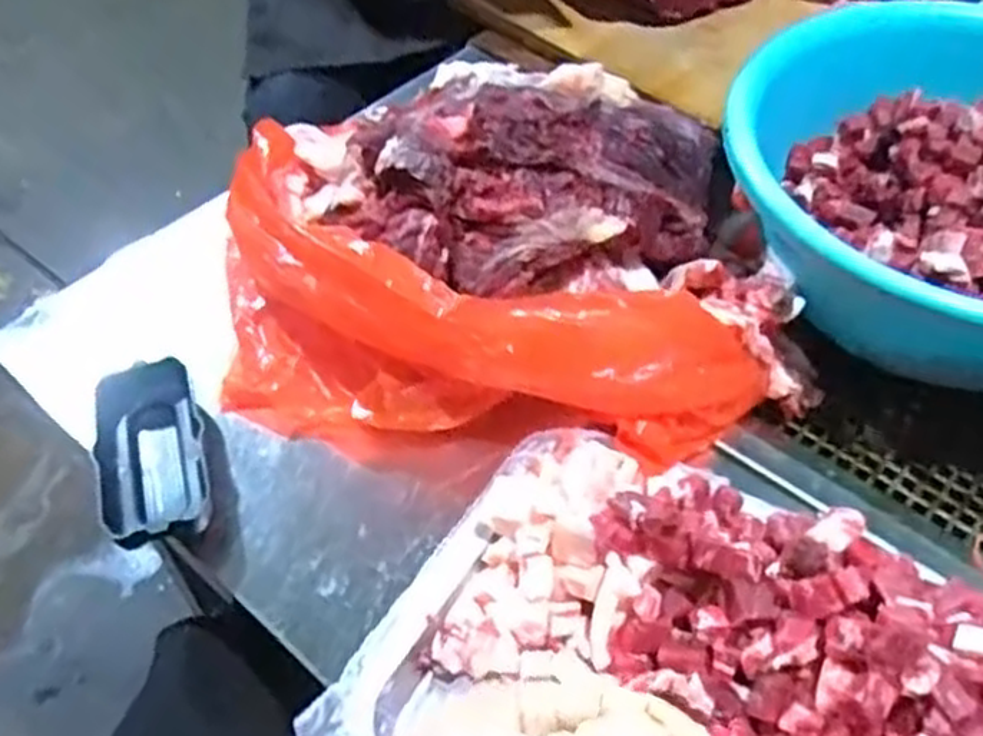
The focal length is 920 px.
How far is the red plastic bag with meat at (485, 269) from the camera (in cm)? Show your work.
Endpoints: (219, 395), (821, 395)
True size ~ 34.0 cm
Apparent size = 821 - 219 = 602 px
Distance = focal length * true size / apparent size = 920 * 34.0 / 602 = 52.0 cm
